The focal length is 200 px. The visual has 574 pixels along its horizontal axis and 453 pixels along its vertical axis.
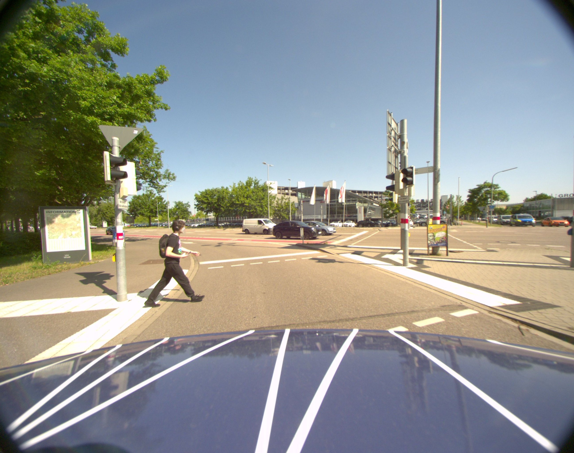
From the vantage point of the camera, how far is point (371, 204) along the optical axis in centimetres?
5877

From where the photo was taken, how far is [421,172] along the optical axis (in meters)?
8.31

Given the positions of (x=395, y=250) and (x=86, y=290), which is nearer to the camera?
(x=86, y=290)

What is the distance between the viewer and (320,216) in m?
59.2

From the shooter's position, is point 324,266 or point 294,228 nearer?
point 324,266

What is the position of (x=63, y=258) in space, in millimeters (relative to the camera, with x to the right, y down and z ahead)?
(-9236, 1229, 8284)

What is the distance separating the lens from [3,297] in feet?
15.8

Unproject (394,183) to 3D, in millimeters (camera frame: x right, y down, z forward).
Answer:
(3417, -1440, 6454)

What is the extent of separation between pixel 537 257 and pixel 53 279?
55.7 feet

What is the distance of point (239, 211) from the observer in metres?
49.1

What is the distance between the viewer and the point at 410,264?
749 cm

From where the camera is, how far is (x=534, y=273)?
5.67m

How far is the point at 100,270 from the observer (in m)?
7.72

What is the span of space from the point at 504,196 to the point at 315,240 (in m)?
39.0

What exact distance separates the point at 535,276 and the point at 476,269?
3.84 feet

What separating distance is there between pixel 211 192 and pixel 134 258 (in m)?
45.7

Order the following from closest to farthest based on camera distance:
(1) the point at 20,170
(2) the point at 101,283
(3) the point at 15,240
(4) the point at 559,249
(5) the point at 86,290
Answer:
1. (5) the point at 86,290
2. (2) the point at 101,283
3. (1) the point at 20,170
4. (4) the point at 559,249
5. (3) the point at 15,240

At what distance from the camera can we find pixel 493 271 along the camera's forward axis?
19.6 ft

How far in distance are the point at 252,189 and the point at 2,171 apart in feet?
160

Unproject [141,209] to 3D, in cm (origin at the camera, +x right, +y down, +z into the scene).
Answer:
(-5314, -714, 7307)

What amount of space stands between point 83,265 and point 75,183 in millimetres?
5678

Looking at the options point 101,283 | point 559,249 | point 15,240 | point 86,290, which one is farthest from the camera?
point 15,240

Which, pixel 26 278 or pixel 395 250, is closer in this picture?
pixel 26 278
